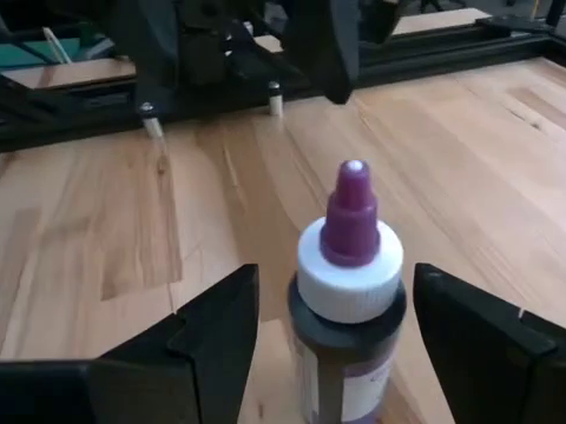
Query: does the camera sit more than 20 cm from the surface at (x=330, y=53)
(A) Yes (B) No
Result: B
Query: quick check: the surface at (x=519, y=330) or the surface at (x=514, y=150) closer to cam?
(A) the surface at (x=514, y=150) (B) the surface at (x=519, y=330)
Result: B
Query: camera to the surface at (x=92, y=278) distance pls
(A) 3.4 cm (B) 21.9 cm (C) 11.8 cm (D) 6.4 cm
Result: B
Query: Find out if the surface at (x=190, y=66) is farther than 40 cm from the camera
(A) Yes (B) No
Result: B
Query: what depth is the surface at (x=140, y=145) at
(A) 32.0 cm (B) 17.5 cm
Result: A
